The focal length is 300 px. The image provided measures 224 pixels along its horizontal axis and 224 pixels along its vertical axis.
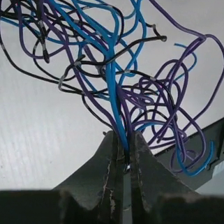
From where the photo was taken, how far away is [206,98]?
0.39m

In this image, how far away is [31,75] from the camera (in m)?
0.23

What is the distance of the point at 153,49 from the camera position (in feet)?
0.96

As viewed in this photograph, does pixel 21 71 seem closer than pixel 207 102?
Yes

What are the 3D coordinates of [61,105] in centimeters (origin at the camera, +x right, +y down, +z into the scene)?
(-4.3, -0.6, 26.2)

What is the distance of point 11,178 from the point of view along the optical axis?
271mm

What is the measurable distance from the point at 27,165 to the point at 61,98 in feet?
0.22

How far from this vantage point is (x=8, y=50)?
0.21 m

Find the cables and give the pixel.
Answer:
[97, 42]

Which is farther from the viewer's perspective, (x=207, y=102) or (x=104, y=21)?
(x=207, y=102)

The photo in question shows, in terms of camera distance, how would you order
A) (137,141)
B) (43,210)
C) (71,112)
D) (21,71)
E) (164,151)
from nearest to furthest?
(43,210), (137,141), (21,71), (71,112), (164,151)

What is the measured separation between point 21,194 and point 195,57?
0.32 meters

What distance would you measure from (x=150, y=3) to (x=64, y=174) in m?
0.18

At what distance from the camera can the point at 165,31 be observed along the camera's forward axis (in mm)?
288

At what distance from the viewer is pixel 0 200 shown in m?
0.04

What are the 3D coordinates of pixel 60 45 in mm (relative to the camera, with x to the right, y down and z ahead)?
(-39, -51, 233)

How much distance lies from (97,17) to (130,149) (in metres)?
0.15

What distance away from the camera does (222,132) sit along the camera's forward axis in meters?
0.46
